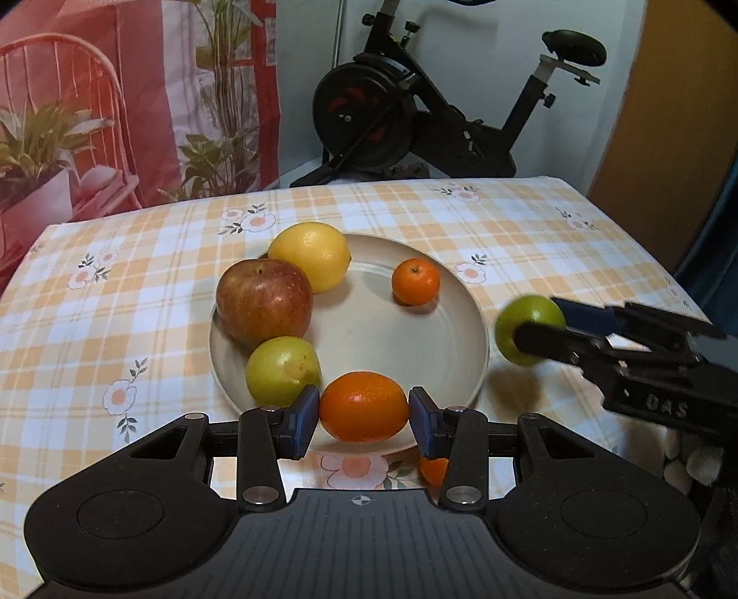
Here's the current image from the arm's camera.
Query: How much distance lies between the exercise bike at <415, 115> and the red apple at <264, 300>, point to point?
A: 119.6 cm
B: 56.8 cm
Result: A
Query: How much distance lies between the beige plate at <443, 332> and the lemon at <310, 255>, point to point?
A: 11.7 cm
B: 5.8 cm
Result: A
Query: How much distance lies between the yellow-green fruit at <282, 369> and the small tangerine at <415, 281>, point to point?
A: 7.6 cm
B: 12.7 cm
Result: B
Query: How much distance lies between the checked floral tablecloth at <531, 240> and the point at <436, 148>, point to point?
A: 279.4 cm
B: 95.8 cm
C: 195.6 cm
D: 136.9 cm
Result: B
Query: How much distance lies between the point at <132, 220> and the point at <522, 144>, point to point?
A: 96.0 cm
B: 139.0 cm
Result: B
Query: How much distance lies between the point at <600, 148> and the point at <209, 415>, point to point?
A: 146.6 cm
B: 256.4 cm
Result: A
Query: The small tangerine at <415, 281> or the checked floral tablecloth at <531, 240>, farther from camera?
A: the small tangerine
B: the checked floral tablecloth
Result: B
